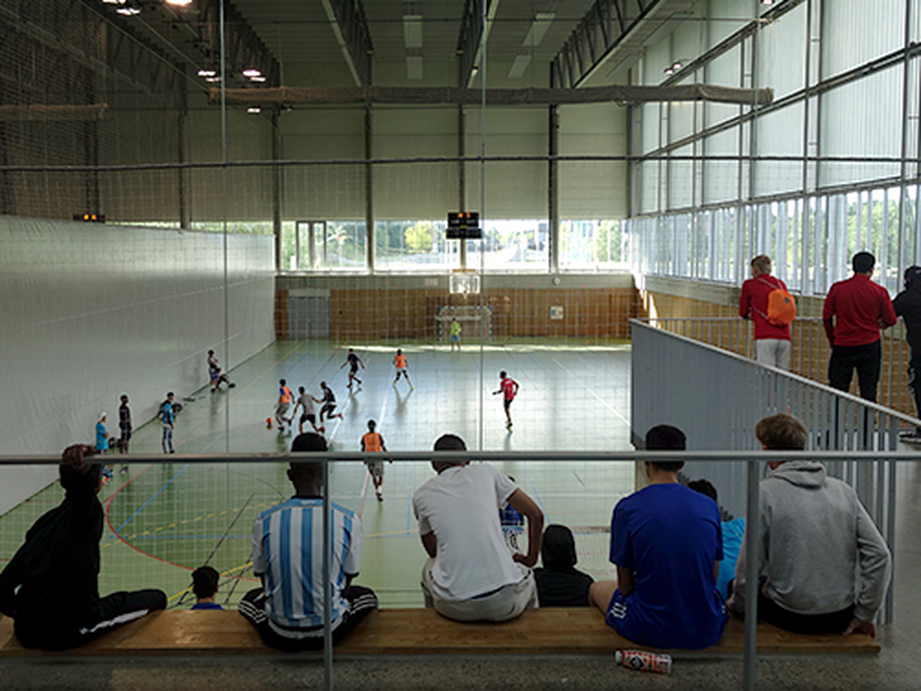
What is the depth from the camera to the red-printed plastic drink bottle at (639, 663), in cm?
332.6
